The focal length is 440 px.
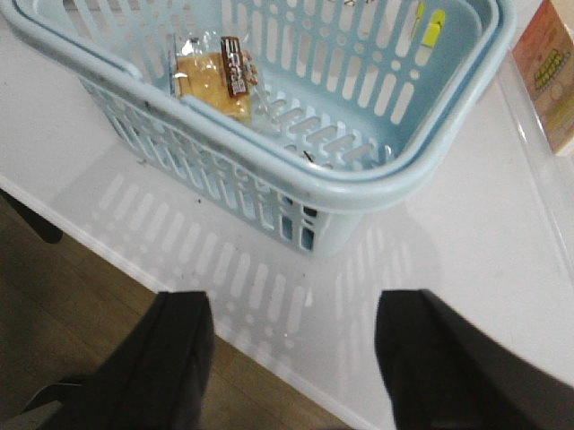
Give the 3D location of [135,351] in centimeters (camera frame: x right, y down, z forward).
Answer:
(-3.0, 3.0, 9.0)

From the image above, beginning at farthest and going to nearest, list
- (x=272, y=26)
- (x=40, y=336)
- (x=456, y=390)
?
(x=40, y=336), (x=272, y=26), (x=456, y=390)

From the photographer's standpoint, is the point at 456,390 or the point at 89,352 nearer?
the point at 456,390

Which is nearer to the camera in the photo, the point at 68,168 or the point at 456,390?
the point at 456,390

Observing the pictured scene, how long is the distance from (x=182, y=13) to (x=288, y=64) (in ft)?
0.390

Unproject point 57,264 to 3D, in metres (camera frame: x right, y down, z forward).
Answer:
(-0.623, 0.166, 1.227)

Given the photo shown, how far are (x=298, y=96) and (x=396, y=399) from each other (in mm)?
426

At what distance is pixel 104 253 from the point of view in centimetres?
40.5

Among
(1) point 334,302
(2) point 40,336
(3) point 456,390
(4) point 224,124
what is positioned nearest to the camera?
(3) point 456,390

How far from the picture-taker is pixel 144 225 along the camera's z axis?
41.8cm

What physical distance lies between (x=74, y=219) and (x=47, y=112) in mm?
139

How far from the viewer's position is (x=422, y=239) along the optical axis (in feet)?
1.379

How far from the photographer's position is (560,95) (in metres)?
0.448

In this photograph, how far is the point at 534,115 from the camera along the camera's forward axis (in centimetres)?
49.5

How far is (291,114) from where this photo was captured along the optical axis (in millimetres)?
480

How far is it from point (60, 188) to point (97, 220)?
0.054m

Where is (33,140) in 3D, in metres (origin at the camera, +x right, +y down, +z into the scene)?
(-0.258, -0.067, 0.460)

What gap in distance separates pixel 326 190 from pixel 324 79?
0.866 feet

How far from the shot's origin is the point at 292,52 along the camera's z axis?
45.7 centimetres

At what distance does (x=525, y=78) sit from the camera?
19.98 inches

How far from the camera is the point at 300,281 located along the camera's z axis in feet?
1.301

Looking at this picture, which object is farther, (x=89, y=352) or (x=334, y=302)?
(x=89, y=352)

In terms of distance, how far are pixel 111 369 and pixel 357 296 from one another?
1.071 feet
